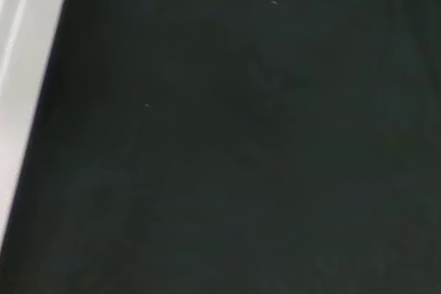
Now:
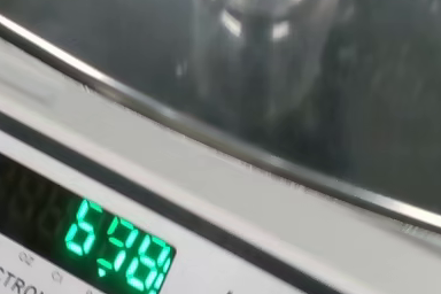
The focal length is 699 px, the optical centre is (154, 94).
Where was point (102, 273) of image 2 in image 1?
out of view
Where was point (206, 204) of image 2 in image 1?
out of view
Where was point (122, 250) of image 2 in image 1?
out of view
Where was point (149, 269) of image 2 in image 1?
out of view
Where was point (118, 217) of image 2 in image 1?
out of view
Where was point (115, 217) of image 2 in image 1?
out of view
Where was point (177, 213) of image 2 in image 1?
out of view
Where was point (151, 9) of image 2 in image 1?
out of view
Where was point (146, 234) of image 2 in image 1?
out of view
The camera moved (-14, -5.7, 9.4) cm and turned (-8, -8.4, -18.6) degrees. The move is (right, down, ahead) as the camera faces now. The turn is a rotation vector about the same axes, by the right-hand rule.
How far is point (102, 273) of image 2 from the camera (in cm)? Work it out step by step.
In image 1: out of view, so can't triangulate
Depth ≈ 23.4 cm
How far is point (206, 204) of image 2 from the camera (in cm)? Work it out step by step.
In image 1: out of view, so can't triangulate
Depth ≈ 22.0 cm
